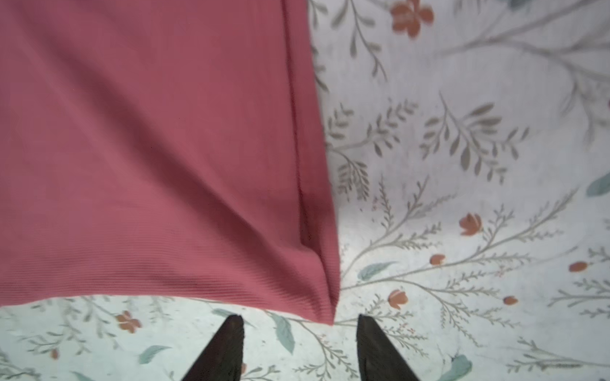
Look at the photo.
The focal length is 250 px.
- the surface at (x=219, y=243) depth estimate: 145 millimeters.
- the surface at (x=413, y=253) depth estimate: 142 millimeters.
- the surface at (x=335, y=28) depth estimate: 121 millimeters.
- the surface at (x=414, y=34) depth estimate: 118 millimeters.
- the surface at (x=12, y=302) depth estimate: 179 millimeters.
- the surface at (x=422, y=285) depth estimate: 145 millimeters.
